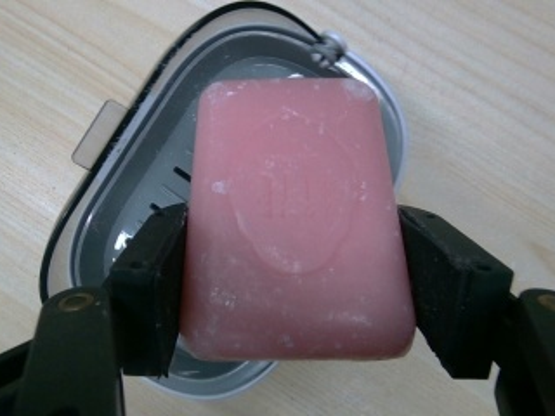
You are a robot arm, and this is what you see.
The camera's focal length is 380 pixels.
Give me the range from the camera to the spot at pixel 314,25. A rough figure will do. approx. 0.17 metres
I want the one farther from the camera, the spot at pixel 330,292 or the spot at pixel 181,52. the spot at pixel 181,52
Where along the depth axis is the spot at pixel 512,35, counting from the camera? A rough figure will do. approx. 0.17 metres
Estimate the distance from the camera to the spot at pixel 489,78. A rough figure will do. approx. 0.17 metres
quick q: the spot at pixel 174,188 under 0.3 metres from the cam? yep
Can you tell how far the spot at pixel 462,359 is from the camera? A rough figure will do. approx. 0.07 metres
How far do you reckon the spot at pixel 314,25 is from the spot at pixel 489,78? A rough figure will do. approx. 0.08 metres
